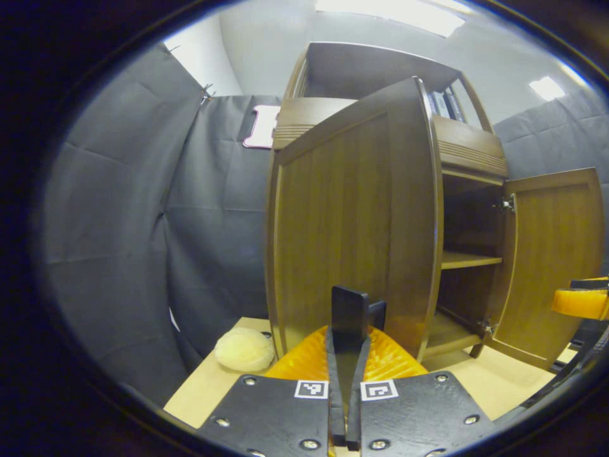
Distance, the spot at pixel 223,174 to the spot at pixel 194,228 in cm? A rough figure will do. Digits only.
28

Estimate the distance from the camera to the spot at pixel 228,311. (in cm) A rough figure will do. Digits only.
77

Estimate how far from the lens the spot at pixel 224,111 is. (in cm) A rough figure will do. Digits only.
82

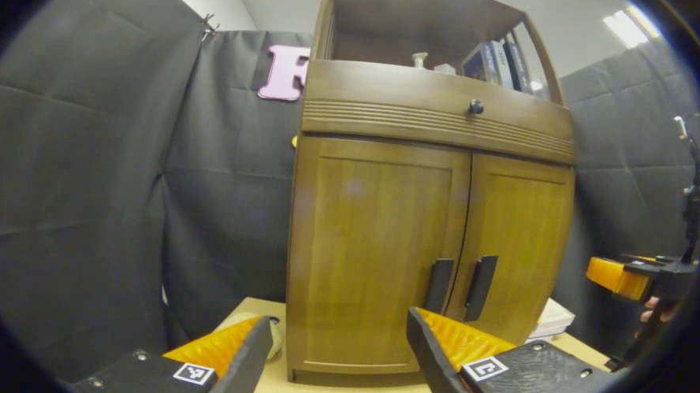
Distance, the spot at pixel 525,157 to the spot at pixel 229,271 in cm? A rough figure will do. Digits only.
115

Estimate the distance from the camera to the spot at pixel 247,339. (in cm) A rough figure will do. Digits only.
11

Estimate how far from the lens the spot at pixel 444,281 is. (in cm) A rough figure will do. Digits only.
44

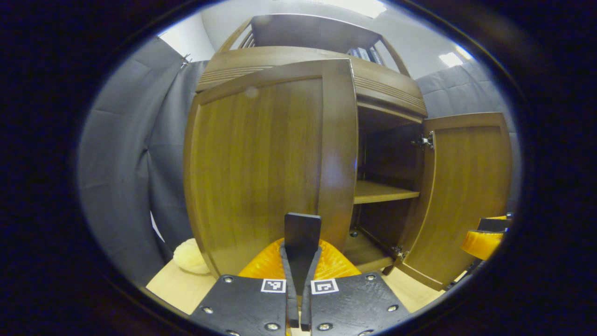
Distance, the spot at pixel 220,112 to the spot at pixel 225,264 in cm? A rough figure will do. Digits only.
24

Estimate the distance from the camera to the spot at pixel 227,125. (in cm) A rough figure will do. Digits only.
15

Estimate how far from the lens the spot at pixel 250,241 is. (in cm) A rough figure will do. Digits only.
15

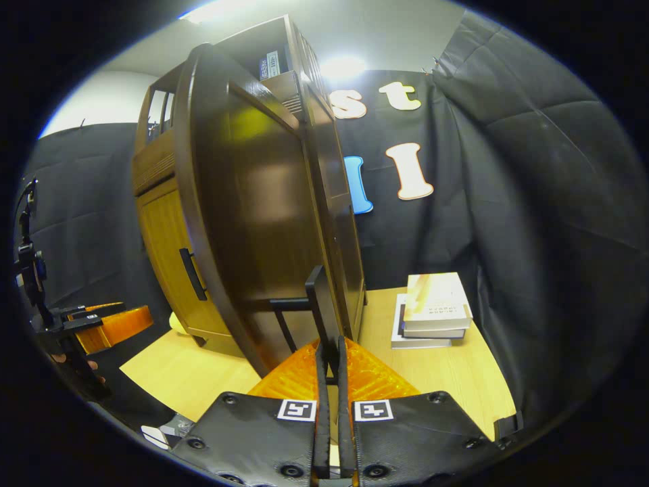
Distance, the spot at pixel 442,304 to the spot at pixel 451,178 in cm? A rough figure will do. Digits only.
29

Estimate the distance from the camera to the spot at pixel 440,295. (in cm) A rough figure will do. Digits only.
21

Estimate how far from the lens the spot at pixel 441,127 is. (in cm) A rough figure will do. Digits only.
33

